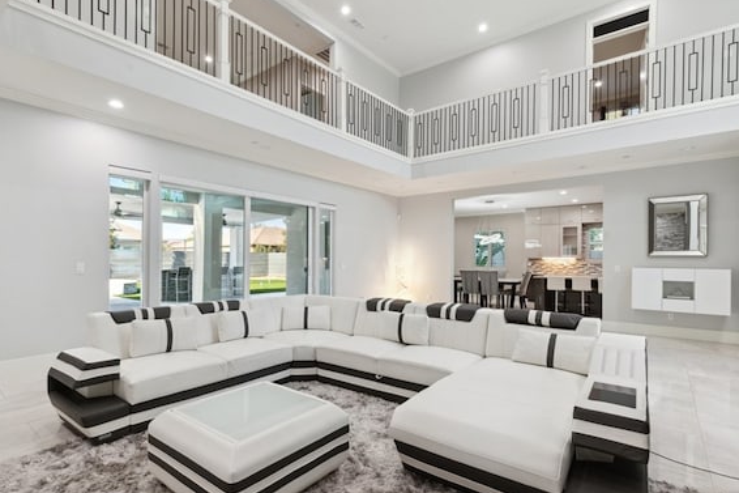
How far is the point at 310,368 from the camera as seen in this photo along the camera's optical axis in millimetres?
3865

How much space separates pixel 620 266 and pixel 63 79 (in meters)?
8.03

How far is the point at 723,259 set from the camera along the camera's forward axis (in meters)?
5.95

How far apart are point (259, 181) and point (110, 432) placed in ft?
14.6

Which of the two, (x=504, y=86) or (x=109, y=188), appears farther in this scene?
(x=504, y=86)

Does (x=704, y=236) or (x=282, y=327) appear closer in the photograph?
(x=282, y=327)

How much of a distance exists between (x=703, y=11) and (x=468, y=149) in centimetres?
409

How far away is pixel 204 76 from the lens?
160 inches

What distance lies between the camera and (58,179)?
13.7 feet

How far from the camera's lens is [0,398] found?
3222mm

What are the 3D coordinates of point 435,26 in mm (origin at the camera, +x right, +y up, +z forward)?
(1246, 4197, 7492)

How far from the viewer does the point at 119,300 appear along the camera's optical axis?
15.7 feet

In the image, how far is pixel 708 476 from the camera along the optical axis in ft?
7.61

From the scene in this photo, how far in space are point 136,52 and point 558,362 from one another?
14.9 ft

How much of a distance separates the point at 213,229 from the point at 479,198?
246 inches

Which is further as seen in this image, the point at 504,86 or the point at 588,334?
the point at 504,86

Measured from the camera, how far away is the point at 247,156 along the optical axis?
5953mm

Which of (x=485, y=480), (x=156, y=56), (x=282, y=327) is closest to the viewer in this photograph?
(x=485, y=480)

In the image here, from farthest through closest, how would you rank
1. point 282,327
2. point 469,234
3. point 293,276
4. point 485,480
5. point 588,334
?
point 469,234 > point 293,276 > point 282,327 > point 588,334 > point 485,480

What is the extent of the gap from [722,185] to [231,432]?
745cm

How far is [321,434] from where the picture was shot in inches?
80.7

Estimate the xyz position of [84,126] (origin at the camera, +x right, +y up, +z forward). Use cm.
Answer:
(-331, 139, 435)

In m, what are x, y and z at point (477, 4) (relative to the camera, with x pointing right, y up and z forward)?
(1.86, 4.21, 6.85)
